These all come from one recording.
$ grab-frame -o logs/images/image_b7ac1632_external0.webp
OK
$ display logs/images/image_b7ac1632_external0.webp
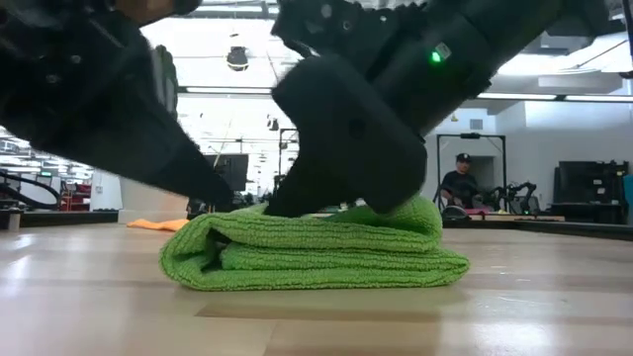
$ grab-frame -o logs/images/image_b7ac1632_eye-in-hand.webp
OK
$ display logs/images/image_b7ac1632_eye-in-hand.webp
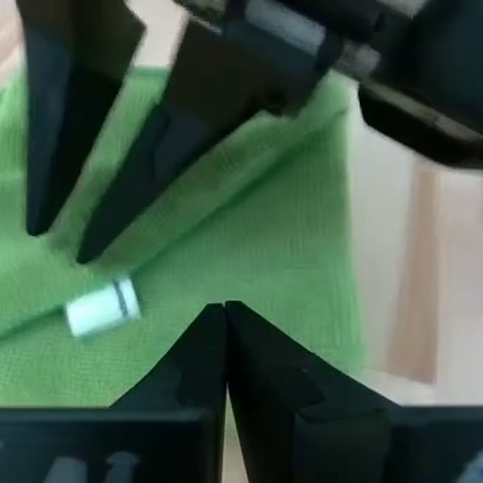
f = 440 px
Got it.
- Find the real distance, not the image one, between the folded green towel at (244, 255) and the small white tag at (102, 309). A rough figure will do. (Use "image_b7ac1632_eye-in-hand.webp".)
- roughly 5 centimetres
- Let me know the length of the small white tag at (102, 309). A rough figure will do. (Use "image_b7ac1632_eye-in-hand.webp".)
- About 2 centimetres, I think.
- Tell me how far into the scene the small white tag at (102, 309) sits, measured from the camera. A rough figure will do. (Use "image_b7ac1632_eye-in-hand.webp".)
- The camera is 14 centimetres from the small white tag at (102, 309).
